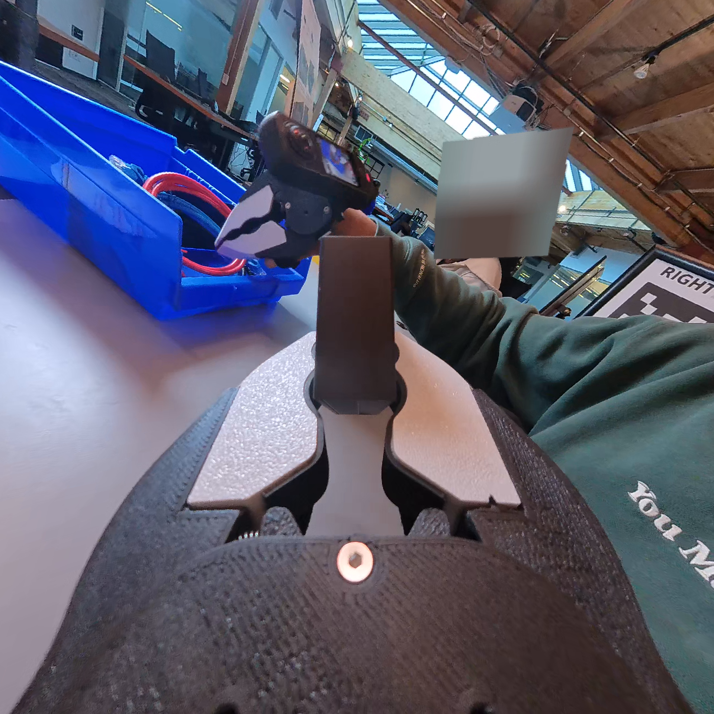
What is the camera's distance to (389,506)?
25.4 centimetres

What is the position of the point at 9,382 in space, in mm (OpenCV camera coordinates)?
(-201, 15, 174)

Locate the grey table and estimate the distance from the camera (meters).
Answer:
[77, 386], 0.192 meters

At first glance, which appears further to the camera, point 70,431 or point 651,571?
point 651,571

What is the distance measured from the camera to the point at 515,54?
371.0 cm

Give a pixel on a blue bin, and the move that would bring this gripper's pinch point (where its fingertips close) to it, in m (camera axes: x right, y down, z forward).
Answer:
(96, 200), offset (-0.218, -0.122, 0.107)

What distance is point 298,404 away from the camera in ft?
0.289

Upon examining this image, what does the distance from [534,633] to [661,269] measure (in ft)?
2.933

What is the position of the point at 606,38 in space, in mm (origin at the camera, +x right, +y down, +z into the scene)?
(2541, -3249, 3052)

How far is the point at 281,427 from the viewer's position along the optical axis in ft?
0.263

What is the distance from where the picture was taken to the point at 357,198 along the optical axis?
0.928 feet

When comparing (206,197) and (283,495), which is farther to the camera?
(206,197)

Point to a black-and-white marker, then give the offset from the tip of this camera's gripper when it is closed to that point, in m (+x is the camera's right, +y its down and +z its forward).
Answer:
[672,297], offset (0.649, -0.113, 0.471)

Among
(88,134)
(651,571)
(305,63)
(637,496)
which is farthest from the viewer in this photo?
(305,63)

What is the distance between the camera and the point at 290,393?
92 millimetres

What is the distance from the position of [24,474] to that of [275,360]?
0.149 metres

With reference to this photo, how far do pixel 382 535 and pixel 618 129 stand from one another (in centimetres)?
562.4

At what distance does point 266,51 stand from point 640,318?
6.797 metres

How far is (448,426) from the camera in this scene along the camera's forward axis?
0.265 ft

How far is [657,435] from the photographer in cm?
26.2

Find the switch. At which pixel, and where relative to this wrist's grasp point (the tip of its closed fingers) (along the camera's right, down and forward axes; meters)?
(353, 317), offset (-0.001, -0.003, -0.054)
